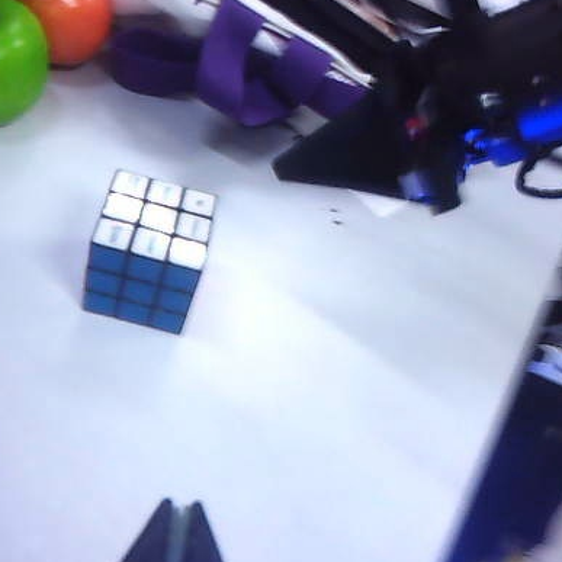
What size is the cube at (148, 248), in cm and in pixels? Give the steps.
True size ≈ 7.8 cm
Endpoints: (129, 322), (166, 181)
Apparent size = √((166 - 129)² + (322 - 181)²) = 146 px
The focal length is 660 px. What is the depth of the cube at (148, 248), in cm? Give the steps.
Depth = focal length × true size / apparent size = 660 × 7.8 / 146 = 35.3 cm
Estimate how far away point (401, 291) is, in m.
0.428
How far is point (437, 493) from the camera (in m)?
0.340
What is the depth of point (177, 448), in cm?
31.8
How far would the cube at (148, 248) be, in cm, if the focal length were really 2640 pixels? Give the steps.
Depth = focal length × true size / apparent size = 2640 × 7.8 / 146 = 141.0 cm
